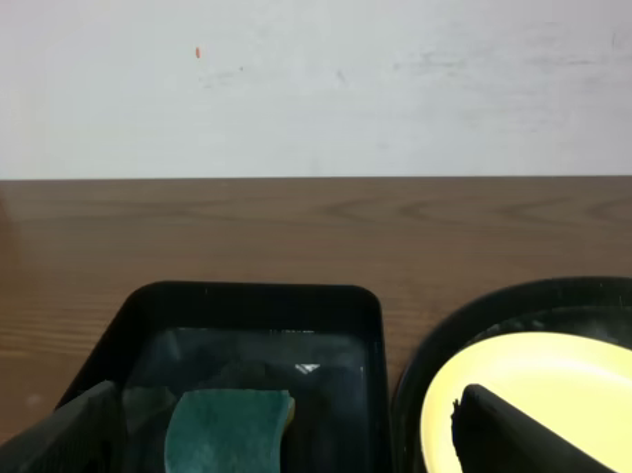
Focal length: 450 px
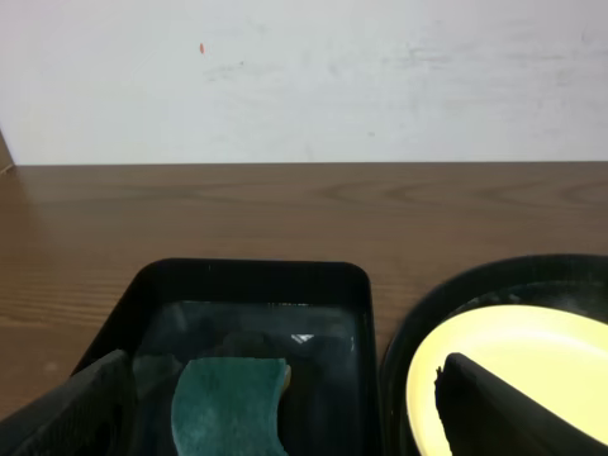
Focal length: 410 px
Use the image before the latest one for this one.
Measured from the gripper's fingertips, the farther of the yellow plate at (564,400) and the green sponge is the yellow plate.
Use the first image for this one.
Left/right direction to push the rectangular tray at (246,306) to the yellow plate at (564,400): right.
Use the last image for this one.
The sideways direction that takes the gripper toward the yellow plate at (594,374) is right.
